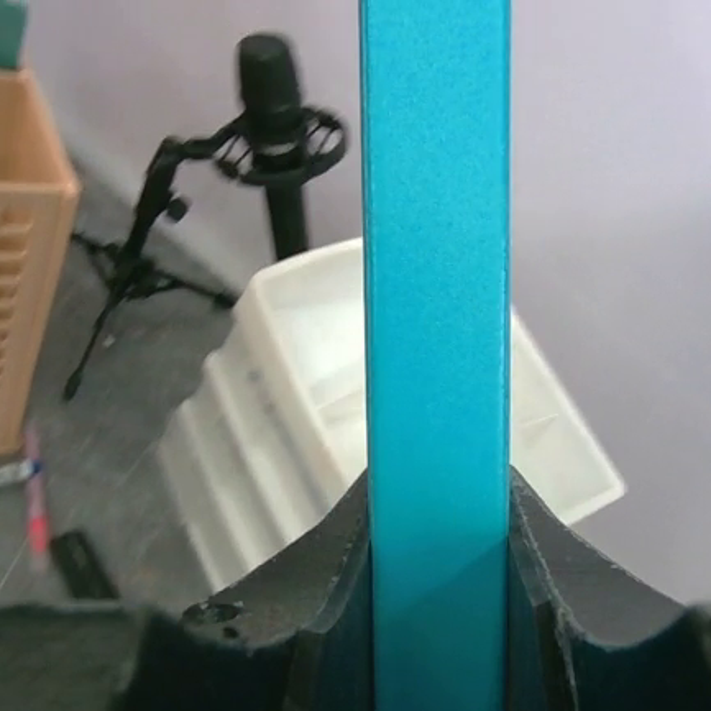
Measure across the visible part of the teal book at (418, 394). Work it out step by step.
Real span ≈ 2.0 cm
Endpoints: (366, 394), (508, 394)
Span in pixels = 508 − 366 = 142 px
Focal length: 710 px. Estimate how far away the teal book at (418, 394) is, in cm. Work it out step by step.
Distance = focal length × real span ÷ span in pixels = 710 × 2.0 ÷ 142 = 10.0 cm
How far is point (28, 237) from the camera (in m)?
0.364
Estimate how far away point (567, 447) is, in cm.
48.4
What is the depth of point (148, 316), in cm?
66.7
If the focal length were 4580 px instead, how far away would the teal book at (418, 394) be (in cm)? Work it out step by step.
Distance = focal length × real span ÷ span in pixels = 4580 × 2.0 ÷ 142 = 64.5 cm
